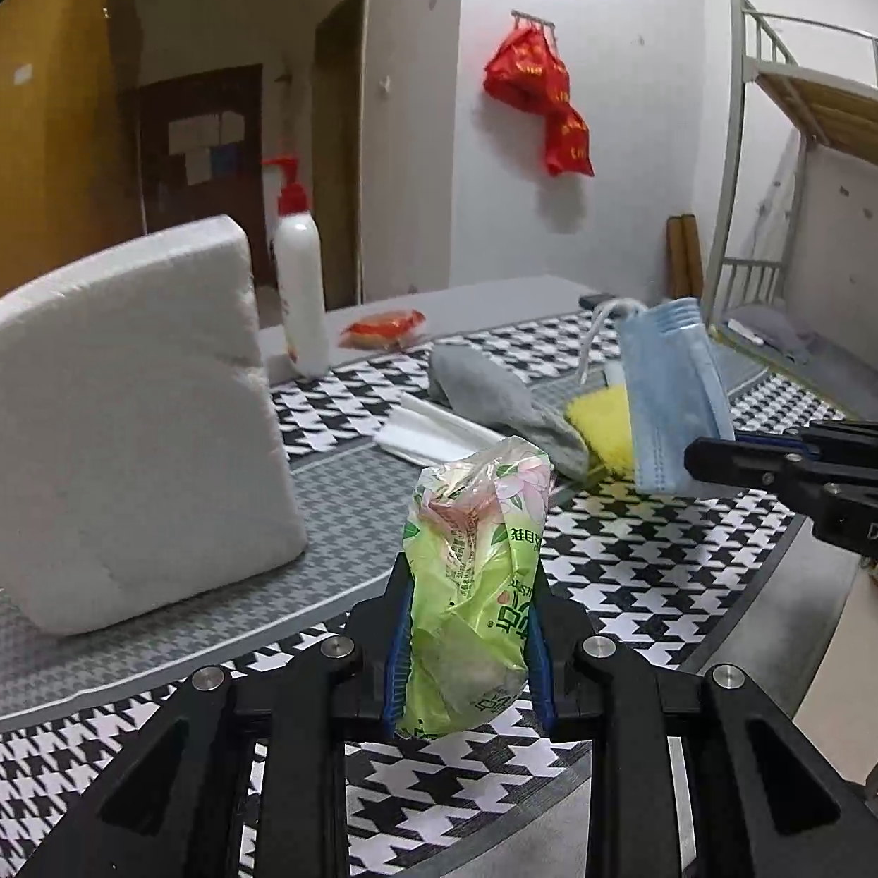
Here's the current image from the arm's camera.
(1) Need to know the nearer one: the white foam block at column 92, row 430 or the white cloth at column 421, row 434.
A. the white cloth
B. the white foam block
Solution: B
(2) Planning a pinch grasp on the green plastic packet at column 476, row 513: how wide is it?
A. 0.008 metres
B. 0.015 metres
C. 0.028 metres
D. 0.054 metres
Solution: C
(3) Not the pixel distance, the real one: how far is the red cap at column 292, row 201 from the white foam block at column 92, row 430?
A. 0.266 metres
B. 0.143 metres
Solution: A
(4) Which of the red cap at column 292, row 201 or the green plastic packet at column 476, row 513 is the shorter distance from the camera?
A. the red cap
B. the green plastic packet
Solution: B
